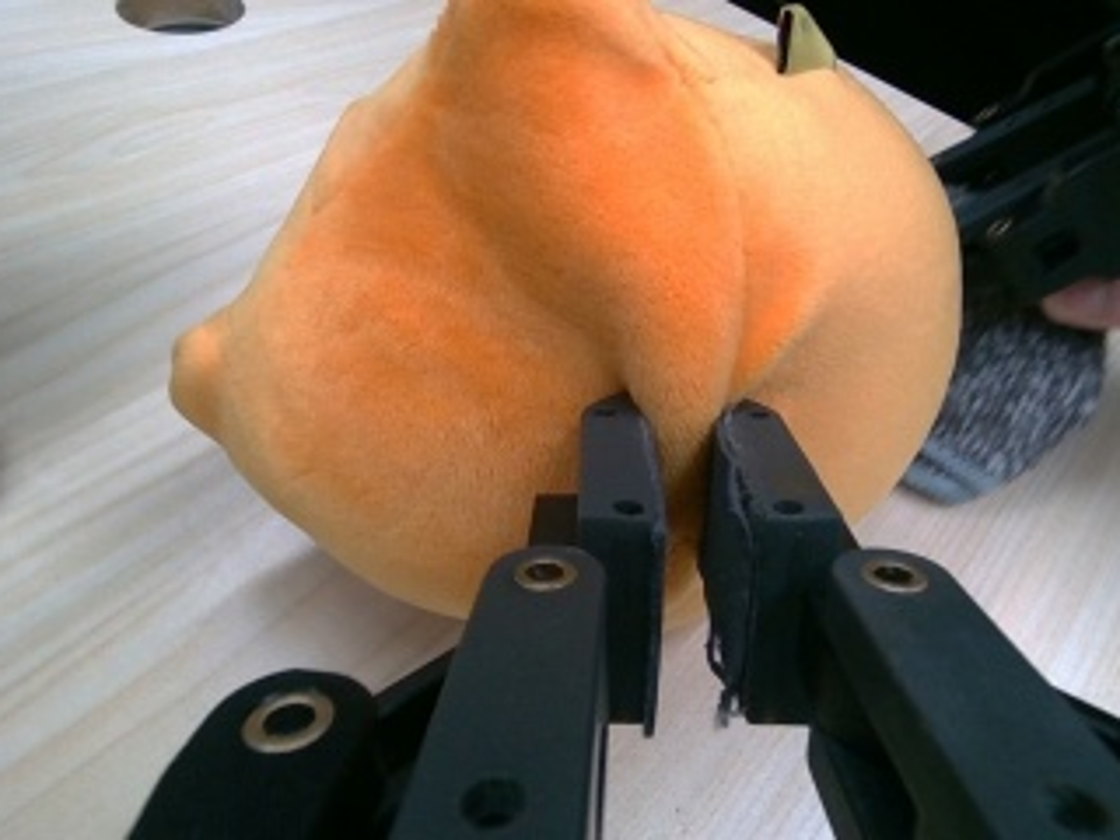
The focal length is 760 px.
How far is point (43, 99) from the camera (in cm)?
26.7
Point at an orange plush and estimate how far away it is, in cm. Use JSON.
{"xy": [533, 264], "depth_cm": 9.9}
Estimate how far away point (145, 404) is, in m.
0.193
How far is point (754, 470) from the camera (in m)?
0.087
